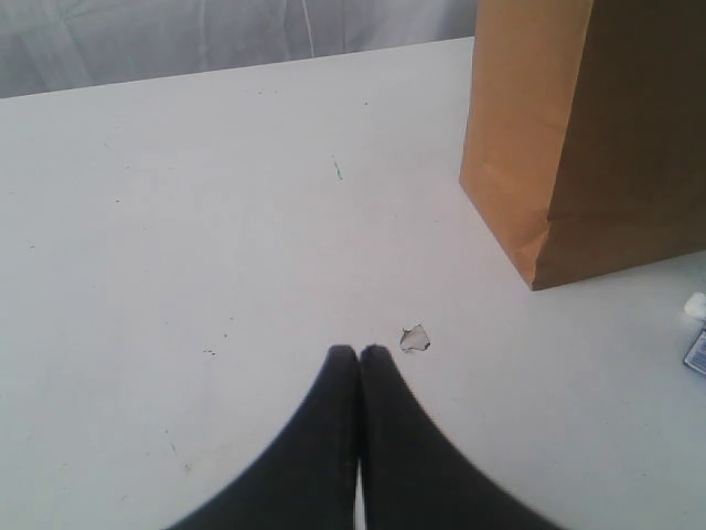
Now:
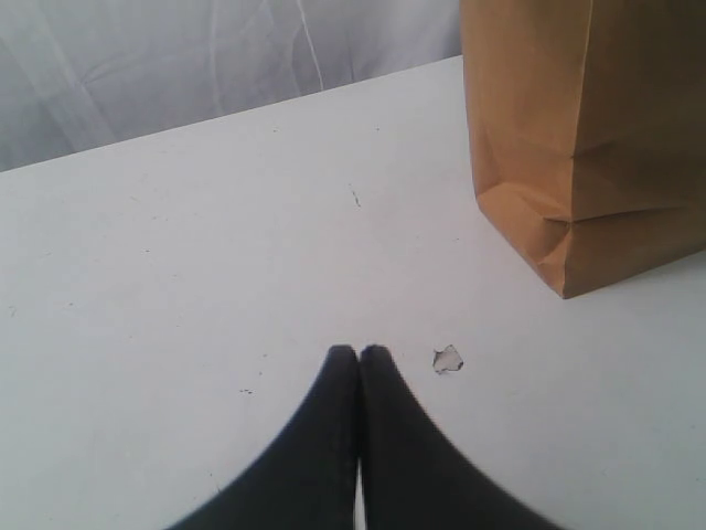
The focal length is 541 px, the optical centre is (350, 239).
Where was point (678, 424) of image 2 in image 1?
[631, 421]
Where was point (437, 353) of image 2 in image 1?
[405, 332]
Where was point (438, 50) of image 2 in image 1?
[431, 30]
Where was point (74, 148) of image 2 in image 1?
[47, 86]
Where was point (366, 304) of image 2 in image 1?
[339, 277]
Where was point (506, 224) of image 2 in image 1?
[486, 212]
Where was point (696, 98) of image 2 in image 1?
[689, 105]
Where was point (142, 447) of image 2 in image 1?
[98, 399]
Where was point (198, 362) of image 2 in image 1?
[162, 319]
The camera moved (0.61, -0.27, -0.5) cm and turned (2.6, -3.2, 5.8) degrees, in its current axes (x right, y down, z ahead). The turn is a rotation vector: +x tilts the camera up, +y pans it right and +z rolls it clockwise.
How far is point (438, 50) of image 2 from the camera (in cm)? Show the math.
Same point in image 1: (431, 30)
Lens distortion: small
With the camera's turn undone = (431, 30) rotated by (-2.6, 3.2, -5.8) degrees = (440, 47)
Shift in y = 47 - 50 = -3 px, too small to triangulate
Depth: about 82.4 cm
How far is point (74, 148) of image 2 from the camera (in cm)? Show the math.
Same point in image 1: (47, 86)
Lens distortion: small
With the camera's turn undone = (47, 86) rotated by (-2.6, 3.2, -5.8) degrees = (76, 145)
Shift in y = 145 - 148 = -3 px, too small to triangulate
Depth: about 79.3 cm
